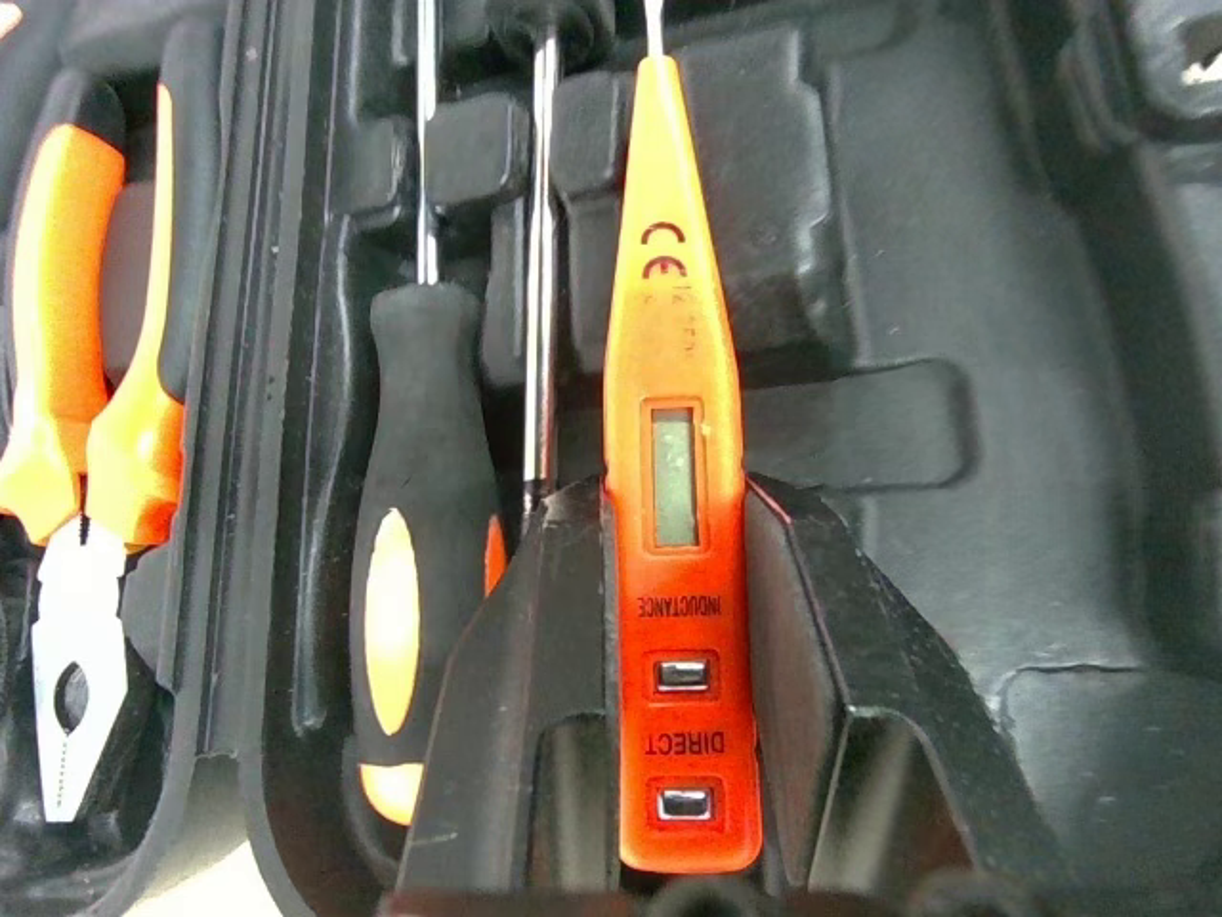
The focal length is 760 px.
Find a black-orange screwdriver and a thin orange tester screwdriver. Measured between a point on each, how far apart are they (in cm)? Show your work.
Black-orange screwdriver: at (405, 633), depth ≈ 10.7 cm
Thin orange tester screwdriver: at (669, 480), depth ≈ 9.0 cm
Offset in the image plane ≈ 4.2 cm
Depth offset = 10.7 - 9.0 = 1.7 cm
Total distance = sqrt(offset in the image plane^2 + depth offset^2) = sqrt(4.2^2 + 1.7^2) = 4.5 cm
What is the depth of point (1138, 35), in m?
0.092
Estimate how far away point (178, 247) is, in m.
0.132
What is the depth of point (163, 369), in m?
0.129
